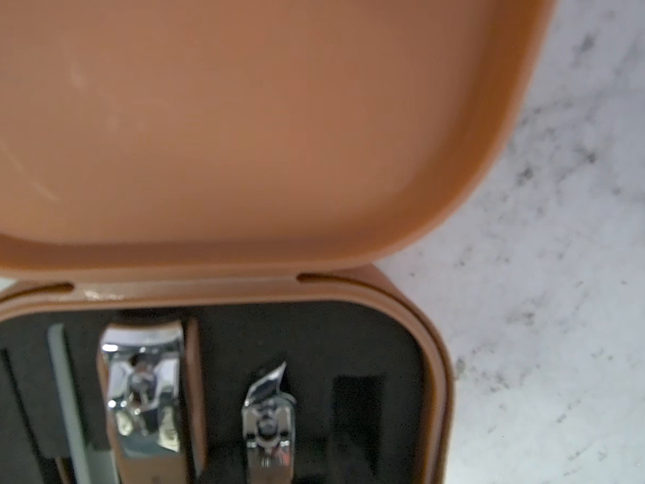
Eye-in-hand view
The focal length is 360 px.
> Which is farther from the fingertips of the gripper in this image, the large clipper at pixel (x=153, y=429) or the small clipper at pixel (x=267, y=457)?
large clipper
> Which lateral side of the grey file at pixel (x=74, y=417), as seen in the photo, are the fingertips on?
right
